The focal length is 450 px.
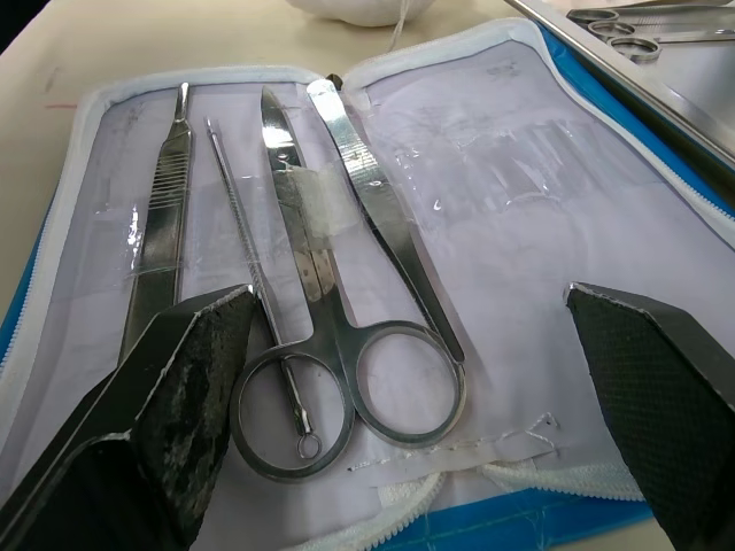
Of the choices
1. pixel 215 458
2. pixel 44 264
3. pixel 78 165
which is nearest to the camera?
pixel 215 458

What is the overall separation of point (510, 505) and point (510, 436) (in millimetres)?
12

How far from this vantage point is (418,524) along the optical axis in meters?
0.077

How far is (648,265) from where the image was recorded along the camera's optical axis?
105 mm

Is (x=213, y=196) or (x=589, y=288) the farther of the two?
(x=213, y=196)

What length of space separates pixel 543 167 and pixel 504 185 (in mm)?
14

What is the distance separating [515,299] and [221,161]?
93 millimetres

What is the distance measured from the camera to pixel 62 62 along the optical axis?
204mm

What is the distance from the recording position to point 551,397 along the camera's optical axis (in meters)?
0.089

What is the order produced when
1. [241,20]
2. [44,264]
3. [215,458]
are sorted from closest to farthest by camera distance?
[215,458] < [44,264] < [241,20]

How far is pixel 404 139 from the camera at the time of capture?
0.140 meters

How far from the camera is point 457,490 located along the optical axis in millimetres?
80

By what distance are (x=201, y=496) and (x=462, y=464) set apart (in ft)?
0.149

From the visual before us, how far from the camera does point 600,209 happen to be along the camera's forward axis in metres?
0.116

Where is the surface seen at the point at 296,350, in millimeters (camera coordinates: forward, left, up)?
(97, 15, -17)

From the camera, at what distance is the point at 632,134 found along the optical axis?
130mm

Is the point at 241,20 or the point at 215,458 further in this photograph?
the point at 241,20

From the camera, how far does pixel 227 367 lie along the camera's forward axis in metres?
0.079

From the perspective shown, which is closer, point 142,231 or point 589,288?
point 589,288

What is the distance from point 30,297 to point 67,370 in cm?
2.0

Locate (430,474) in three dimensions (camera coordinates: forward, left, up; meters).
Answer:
(0.082, -0.012, -0.037)

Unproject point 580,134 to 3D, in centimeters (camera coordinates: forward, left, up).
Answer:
(13.2, -6.3, 4.0)

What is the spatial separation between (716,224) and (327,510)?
111 millimetres
